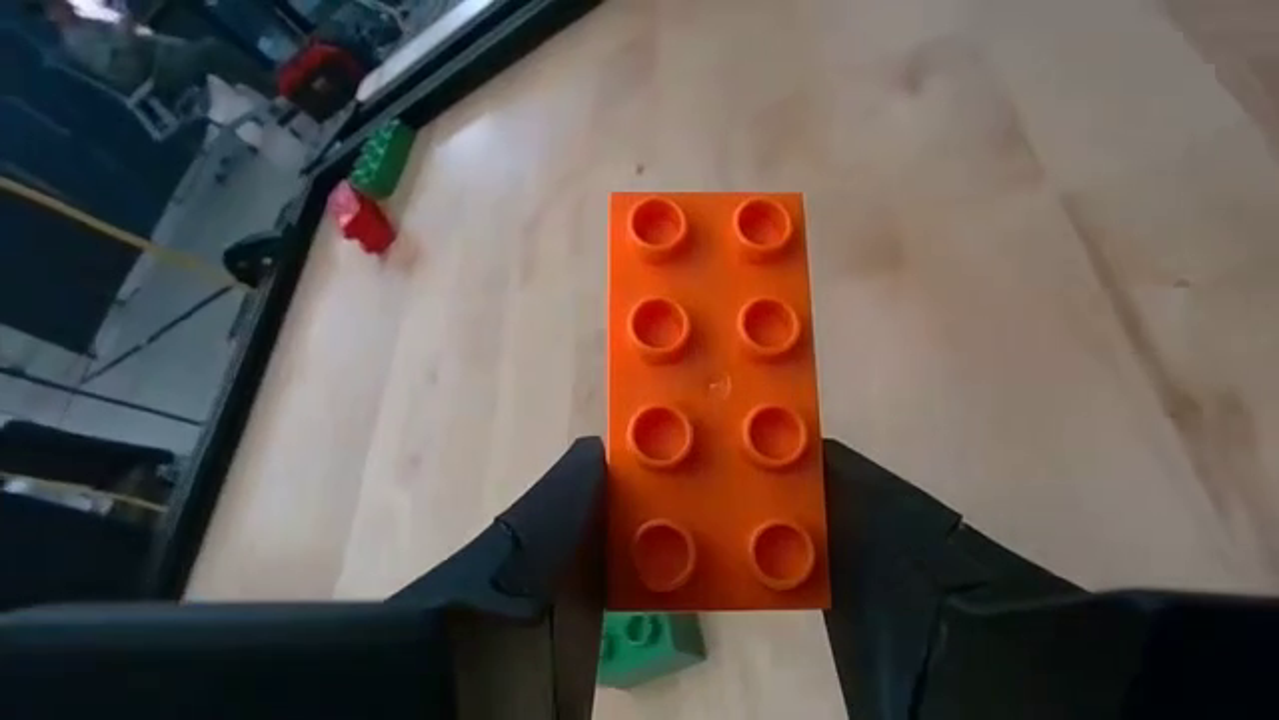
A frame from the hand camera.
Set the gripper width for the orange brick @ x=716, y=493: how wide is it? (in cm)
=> About 3.0 centimetres across.
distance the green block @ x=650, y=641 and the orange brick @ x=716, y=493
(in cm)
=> About 11.1 centimetres, straight-line.
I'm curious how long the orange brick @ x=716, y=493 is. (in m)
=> That's around 0.063 metres.
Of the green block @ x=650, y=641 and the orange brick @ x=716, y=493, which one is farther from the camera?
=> The green block is further away.
